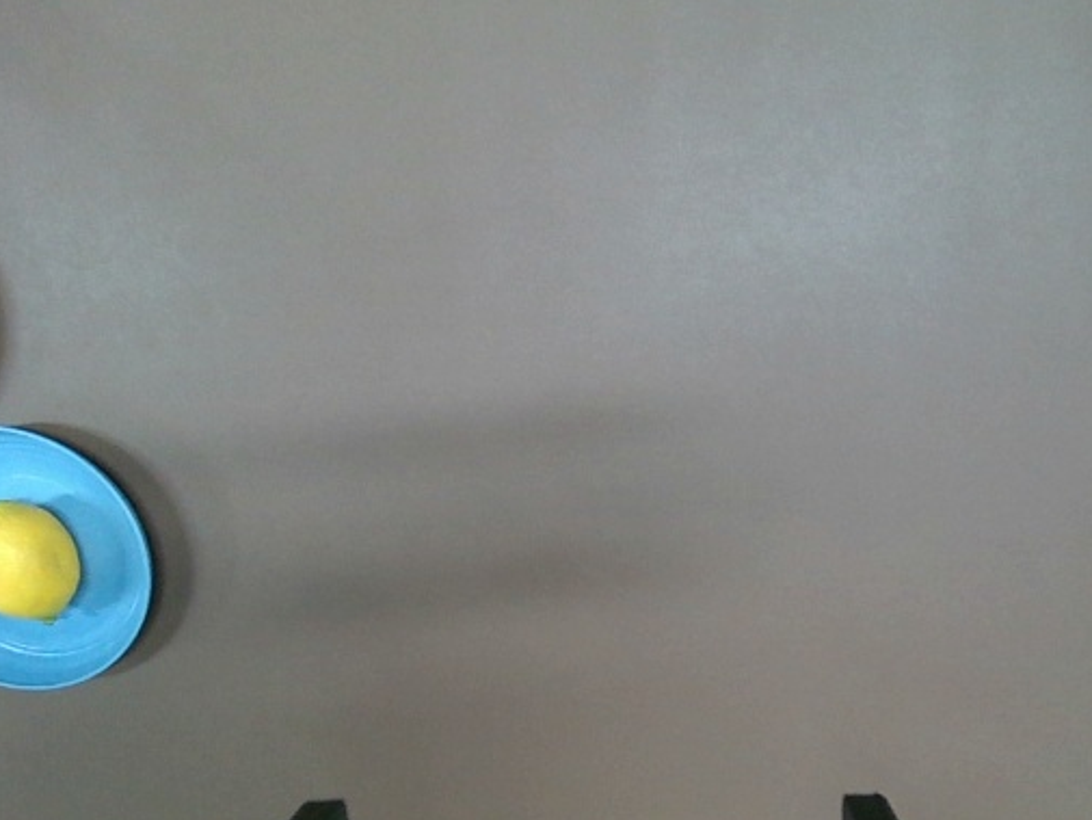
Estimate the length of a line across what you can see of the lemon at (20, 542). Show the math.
Real size ≈ 7.8 cm
Opposite edges: (9, 615), (27, 504)
Size in the image = √((27 - 9)² + (615 - 504)²) = 112 px
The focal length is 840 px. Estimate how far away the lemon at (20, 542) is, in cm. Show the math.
Depth = focal length · real size / size in the image = 840 · 7.8 / 112 = 58.5 cm
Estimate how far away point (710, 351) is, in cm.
57.1
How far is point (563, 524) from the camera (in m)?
0.604
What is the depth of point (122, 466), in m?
0.600
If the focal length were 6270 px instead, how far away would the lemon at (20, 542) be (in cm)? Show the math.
Depth = focal length · real size / size in the image = 6270 · 7.8 / 112 = 436.7 cm
